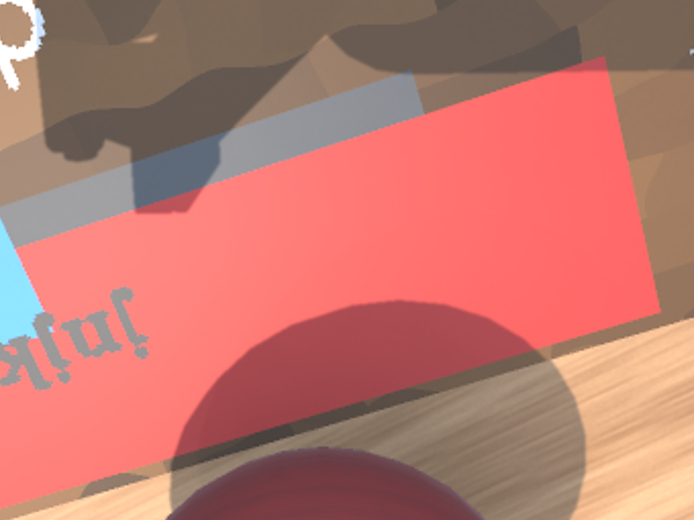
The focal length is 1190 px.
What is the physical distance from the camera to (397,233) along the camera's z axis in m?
0.209

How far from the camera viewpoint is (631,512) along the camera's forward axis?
235 mm

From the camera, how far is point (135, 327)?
213 millimetres

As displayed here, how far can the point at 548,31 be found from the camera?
0.647 feet

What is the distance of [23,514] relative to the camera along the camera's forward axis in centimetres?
22.7

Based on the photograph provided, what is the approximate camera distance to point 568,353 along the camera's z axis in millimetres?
220

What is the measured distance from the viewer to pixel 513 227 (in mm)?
210

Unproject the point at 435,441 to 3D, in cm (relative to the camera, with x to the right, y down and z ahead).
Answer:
(1.7, 3.5, 22.6)

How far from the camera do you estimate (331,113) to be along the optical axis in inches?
7.88

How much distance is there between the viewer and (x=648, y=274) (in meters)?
0.215
